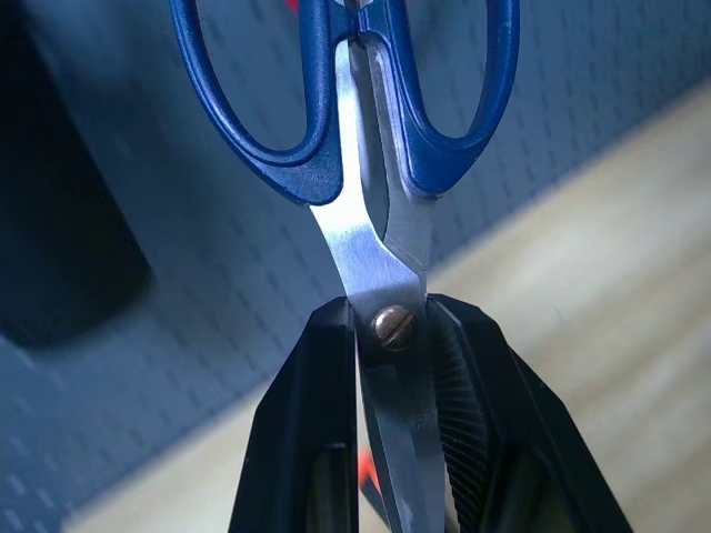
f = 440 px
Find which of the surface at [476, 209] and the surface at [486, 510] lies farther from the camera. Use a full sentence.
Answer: Of the surface at [476, 209] and the surface at [486, 510], the camera is farther from the surface at [476, 209].
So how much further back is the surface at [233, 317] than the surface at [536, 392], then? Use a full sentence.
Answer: Measured from the camera, the surface at [233, 317] sits behind the surface at [536, 392] by 22.0 cm.
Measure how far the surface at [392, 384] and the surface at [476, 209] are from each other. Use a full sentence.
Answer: Taking depth into account, the surface at [392, 384] and the surface at [476, 209] are 26.3 cm apart.
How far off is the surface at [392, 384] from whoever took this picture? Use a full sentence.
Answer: The surface at [392, 384] has a depth from the camera of 9.7 cm.
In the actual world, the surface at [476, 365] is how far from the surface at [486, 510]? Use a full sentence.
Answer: The real-world distance between the surface at [476, 365] and the surface at [486, 510] is approximately 2.1 cm.
